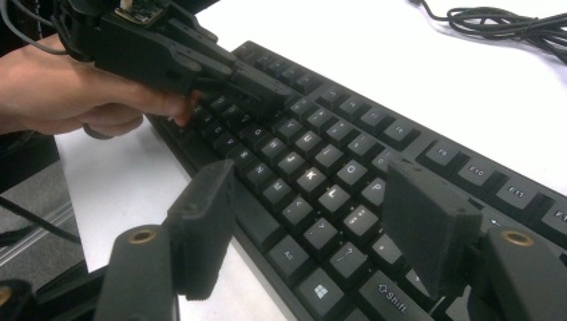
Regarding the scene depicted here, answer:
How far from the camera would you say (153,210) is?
0.704ft

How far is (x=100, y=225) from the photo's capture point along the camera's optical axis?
0.716 ft

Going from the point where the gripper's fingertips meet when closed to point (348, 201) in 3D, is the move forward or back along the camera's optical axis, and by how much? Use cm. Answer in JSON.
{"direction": "forward", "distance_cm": 4.4}

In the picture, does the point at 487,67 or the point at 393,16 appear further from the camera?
the point at 393,16

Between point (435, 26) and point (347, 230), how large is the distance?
0.754ft

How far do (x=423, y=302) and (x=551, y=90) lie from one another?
0.177 m

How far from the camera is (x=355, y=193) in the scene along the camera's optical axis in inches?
6.37

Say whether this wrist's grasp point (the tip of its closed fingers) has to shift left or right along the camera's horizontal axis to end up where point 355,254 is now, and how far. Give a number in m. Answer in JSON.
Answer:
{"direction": "right", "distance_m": 0.026}

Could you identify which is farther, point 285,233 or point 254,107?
point 254,107

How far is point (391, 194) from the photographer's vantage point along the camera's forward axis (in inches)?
3.61

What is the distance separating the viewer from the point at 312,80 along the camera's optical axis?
0.738 ft

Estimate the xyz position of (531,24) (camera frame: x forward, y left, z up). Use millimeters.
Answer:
(216, -185, 101)

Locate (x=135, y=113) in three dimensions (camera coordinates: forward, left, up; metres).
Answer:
(0.213, 0.108, 0.035)

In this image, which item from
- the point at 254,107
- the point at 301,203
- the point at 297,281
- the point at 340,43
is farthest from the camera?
the point at 340,43

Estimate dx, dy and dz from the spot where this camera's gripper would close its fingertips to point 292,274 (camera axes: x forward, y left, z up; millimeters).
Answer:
(29, 4, -49)

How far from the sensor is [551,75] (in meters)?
0.201

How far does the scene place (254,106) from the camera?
0.206 metres

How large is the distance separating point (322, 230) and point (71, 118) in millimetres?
186

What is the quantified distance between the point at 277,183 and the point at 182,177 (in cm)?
9.2

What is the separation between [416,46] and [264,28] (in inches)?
6.94

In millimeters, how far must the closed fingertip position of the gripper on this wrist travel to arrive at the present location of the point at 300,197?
56

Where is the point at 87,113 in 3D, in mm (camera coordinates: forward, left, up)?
(197, 133, 32)

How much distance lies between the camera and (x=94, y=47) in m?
0.156

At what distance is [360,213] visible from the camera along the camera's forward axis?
15.0 cm

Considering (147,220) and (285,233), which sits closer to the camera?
(285,233)

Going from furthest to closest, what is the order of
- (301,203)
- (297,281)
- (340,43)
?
(340,43) → (301,203) → (297,281)

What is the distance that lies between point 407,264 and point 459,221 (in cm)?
7.5
